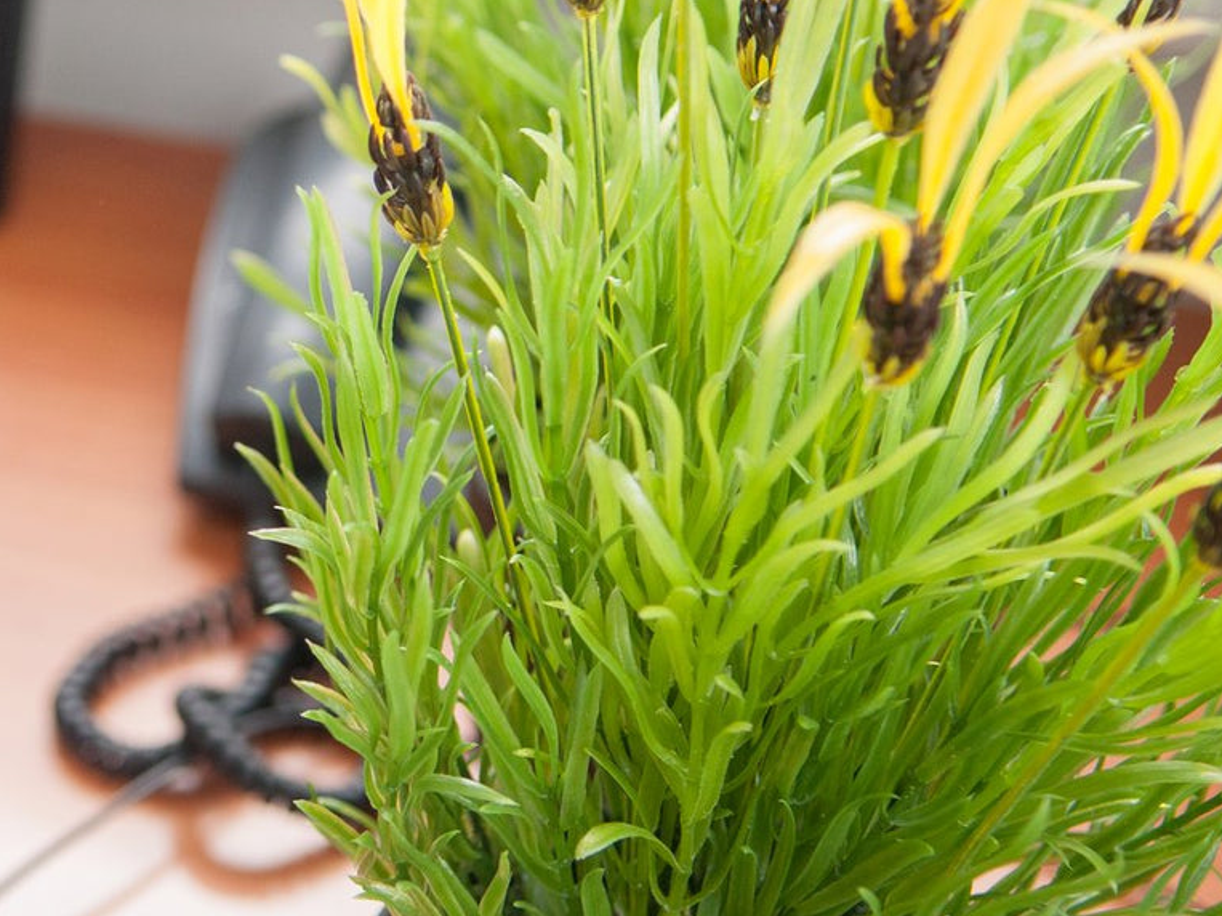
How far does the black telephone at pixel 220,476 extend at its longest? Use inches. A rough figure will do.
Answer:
8
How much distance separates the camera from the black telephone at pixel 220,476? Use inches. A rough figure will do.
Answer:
38
